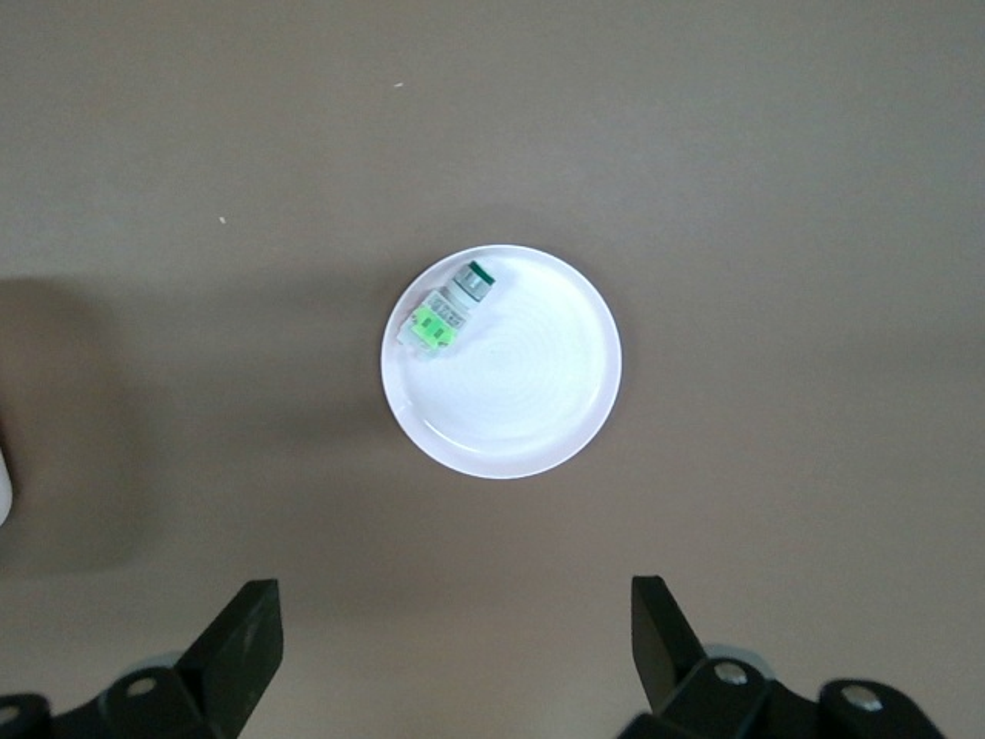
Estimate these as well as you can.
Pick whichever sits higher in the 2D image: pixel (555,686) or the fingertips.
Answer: the fingertips
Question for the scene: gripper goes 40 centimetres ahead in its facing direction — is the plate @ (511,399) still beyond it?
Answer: no
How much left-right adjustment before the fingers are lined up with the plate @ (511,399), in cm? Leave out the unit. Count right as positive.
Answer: 2.6
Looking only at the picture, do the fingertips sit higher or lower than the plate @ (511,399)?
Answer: lower
